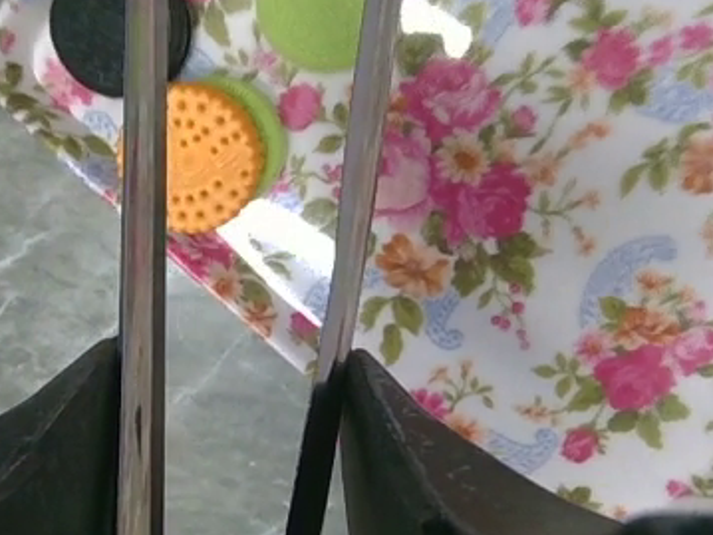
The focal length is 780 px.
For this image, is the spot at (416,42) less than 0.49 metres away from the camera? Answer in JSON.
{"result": true}
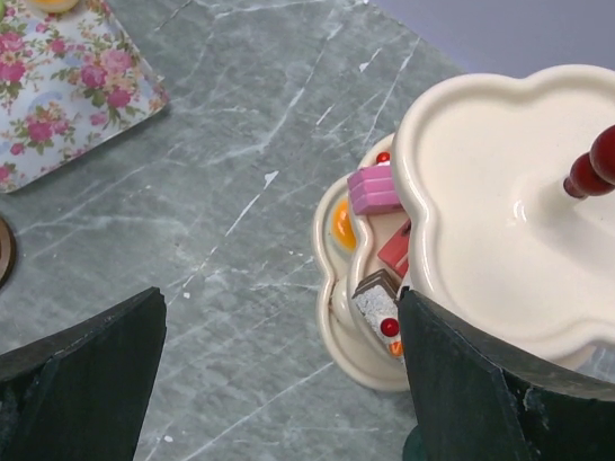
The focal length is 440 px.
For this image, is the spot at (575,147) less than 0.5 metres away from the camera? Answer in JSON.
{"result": true}
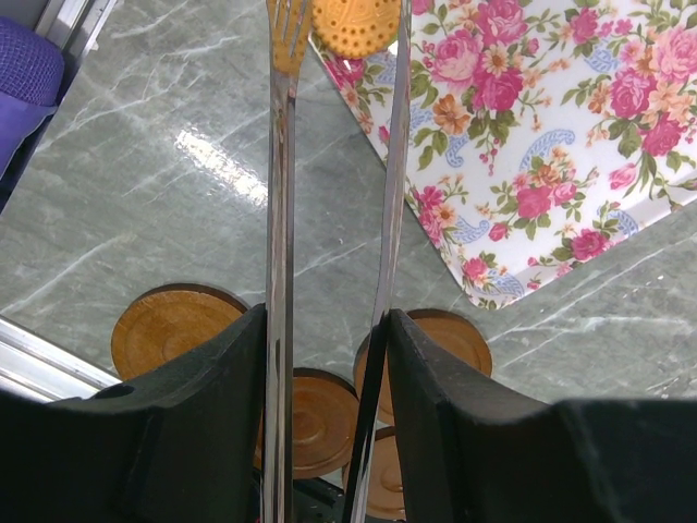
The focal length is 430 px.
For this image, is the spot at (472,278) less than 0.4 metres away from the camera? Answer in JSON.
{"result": true}
